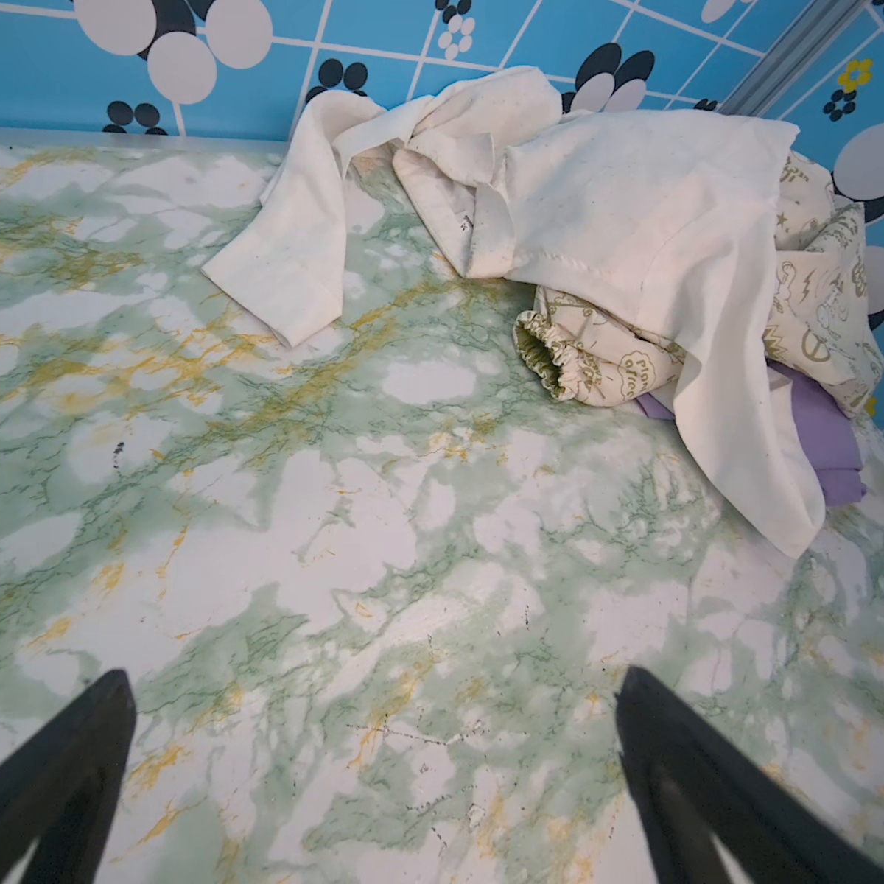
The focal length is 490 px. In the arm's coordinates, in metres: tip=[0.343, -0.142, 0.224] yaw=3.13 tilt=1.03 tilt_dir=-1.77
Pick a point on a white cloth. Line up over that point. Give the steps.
White cloth: at (619, 210)
Where the gripper would land: (248, 717)
Error right in the picture: about 0.260 m
Error up in the picture: about 0.352 m
Picture right, in the arm's axes = (cos(yaw), sin(yaw)) = (cos(3.13), sin(3.13)) = (-1.000, 0.012)
Picture up, in the arm's axes = (-sin(yaw), cos(yaw)) = (-0.012, -1.000)
Move = error right * picture right + error up * picture up = 0.260 * (-1.000, 0.012) + 0.352 * (-0.012, -1.000) = (-0.264, -0.349) m
New position = tip + move = (0.343, -0.142) + (-0.264, -0.349) = (0.079, -0.491) m
Length of the move = sqrt((-0.264)^2 + (-0.349)^2) = 0.438 m
Already lined up (within 0.02 m)? 0.438 >= 0.02, so no
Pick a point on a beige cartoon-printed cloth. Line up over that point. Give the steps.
Beige cartoon-printed cloth: at (595, 360)
Where the gripper would land: (248, 717)
Error right in the picture: about 0.268 m
Error up in the picture: about 0.257 m
Picture right, in the arm's axes = (cos(yaw), sin(yaw)) = (cos(3.13), sin(3.13)) = (-1.000, 0.012)
Picture up, in the arm's axes = (-sin(yaw), cos(yaw)) = (-0.012, -1.000)
Move = error right * picture right + error up * picture up = 0.268 * (-1.000, 0.012) + 0.257 * (-0.012, -1.000) = (-0.271, -0.254) m
New position = tip + move = (0.343, -0.142) + (-0.271, -0.254) = (0.072, -0.396) m
Length of the move = sqrt((-0.271)^2 + (-0.254)^2) = 0.371 m
Already lined up (within 0.02 m)? 0.371 >= 0.02, so no
